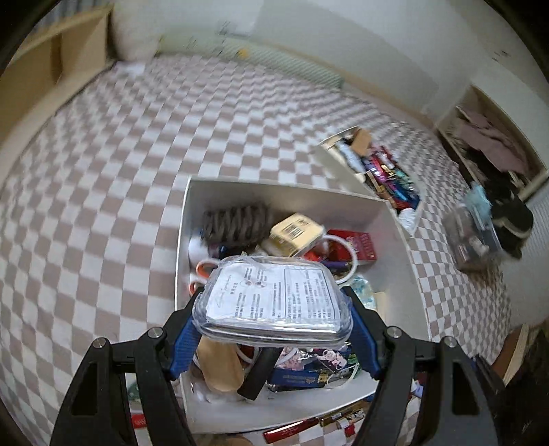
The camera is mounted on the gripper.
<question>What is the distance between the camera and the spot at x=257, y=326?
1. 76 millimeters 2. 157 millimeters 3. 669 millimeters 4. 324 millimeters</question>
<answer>1</answer>
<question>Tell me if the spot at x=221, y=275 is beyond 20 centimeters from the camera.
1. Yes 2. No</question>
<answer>2</answer>
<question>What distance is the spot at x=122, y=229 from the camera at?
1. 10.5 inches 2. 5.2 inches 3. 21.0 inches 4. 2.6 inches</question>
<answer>1</answer>
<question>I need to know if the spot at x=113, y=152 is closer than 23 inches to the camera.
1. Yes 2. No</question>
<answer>1</answer>
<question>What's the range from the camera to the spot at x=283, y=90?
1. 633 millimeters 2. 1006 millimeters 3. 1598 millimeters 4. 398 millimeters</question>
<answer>1</answer>
